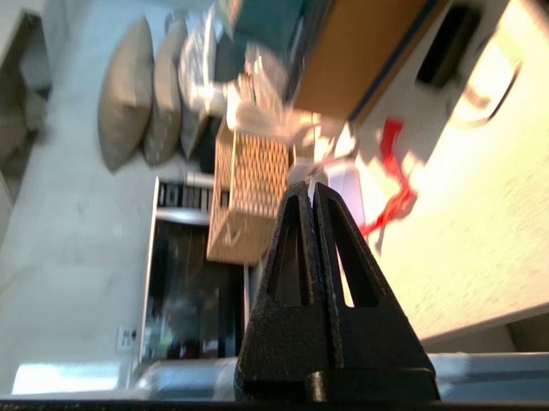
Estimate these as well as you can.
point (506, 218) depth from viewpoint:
33 centimeters
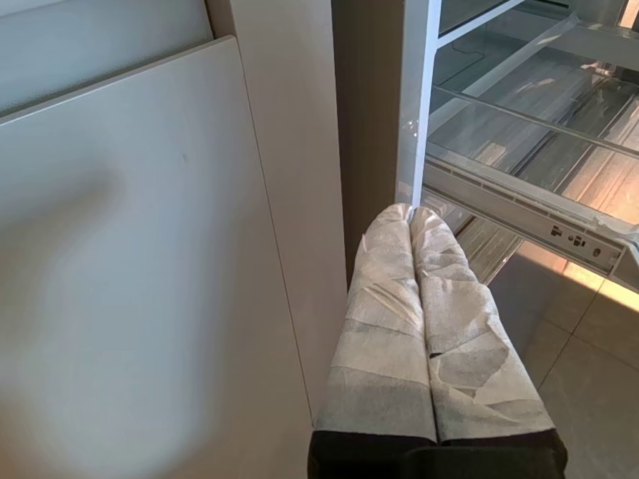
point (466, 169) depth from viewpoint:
40 centimeters
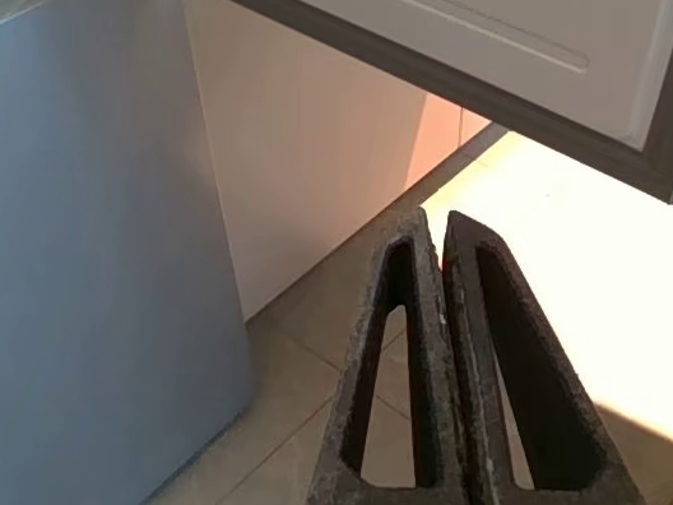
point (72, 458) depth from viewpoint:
95 centimeters
